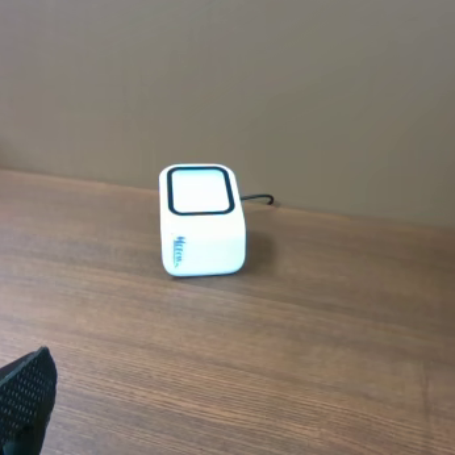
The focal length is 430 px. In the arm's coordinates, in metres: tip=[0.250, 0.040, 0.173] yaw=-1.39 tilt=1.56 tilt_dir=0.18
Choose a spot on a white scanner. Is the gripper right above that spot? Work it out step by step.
White scanner: at (203, 218)
Spot straight below the gripper: below the image
Offset right in the image ≈ -0.057 m
Offset up in the image ≈ 0.335 m
Image right, in the arm's axes = (cos(yaw), sin(yaw)) = (cos(-1.39), sin(-1.39)) = (0.180, -0.984)
Image up, in the arm's axes = (-sin(yaw), cos(yaw)) = (0.984, 0.180)
Move = offset right × image right + offset up × image up = -0.057 × (0.180, -0.984) + 0.335 × (0.984, 0.180) = (0.319, 0.116) m
Goal = tip + move = (0.250, 0.040) + (0.319, 0.116) = (0.569, 0.156) m
Length of the move = √(0.319² + 0.116²) = 0.339 m
Lined up (within 0.02 m)? 0.339 ≥ 0.02, so no
